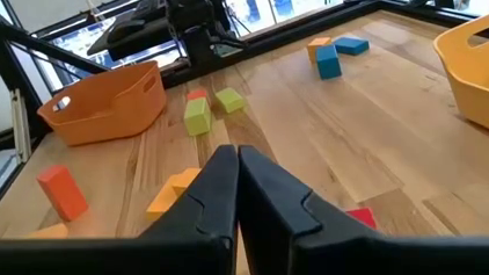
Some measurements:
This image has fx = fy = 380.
nearer of the small blue cube at x=352, y=46 and the orange block at x=56, y=181: the orange block
real distance the small blue cube at x=352, y=46 to the orange bin at x=116, y=108: 381 mm
camera range to the orange bin at x=116, y=108: 585 mm
